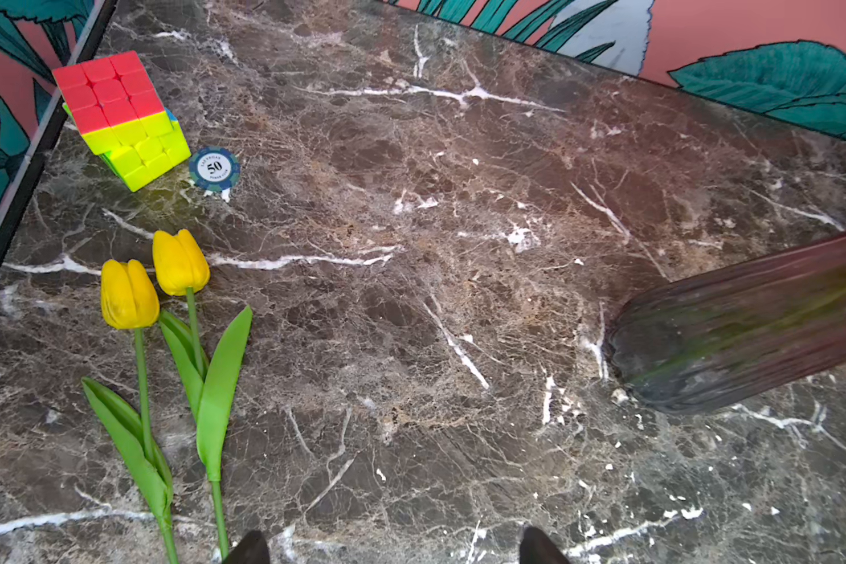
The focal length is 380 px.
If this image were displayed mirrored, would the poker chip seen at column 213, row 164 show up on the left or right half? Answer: Right.
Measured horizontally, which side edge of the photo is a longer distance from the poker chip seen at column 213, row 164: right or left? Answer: Right.
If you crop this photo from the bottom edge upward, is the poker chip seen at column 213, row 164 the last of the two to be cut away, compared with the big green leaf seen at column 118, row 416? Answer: Yes.
